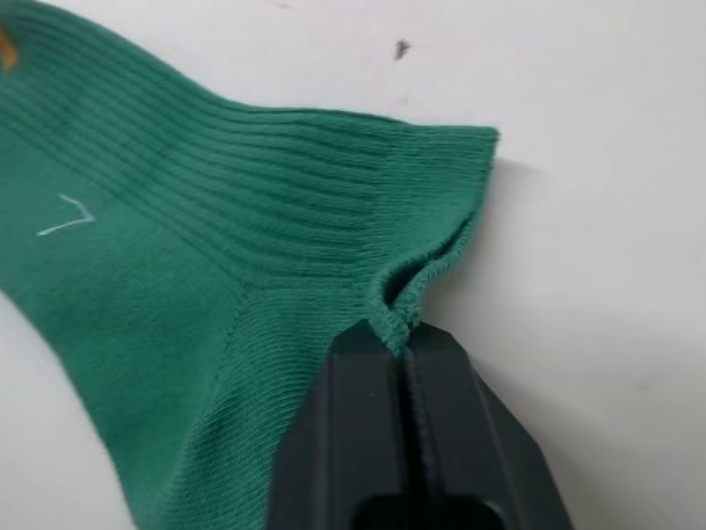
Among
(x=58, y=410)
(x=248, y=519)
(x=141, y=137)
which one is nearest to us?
(x=248, y=519)

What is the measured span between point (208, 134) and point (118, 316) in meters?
0.05

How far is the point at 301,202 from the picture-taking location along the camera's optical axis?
0.381 feet

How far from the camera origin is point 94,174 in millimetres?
145

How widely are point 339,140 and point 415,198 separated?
2.2 centimetres

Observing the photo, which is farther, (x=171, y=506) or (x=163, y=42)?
(x=163, y=42)

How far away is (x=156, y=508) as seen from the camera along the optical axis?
9.4 centimetres

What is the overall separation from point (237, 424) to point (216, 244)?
0.04 m

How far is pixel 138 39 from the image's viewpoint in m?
0.17

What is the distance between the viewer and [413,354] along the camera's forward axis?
79 mm

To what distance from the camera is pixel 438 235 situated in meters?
0.10

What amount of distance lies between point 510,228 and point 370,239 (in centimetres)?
2.8

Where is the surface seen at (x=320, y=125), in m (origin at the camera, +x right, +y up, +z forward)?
(-0.007, 0.031, 0.119)

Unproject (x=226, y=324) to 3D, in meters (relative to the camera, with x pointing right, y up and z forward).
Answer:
(-0.027, -0.013, 0.112)

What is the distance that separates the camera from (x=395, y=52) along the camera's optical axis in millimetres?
136

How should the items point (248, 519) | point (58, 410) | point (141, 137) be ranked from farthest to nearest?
point (141, 137)
point (58, 410)
point (248, 519)

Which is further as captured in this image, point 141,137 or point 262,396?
point 141,137

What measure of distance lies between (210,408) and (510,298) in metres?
0.06

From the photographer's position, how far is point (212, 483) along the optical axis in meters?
0.09

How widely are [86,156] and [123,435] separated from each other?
0.274 ft

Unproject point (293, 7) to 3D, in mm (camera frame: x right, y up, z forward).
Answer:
(-18, 76, 157)

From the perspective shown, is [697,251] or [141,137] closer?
[697,251]

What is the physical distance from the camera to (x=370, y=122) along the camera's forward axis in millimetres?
118
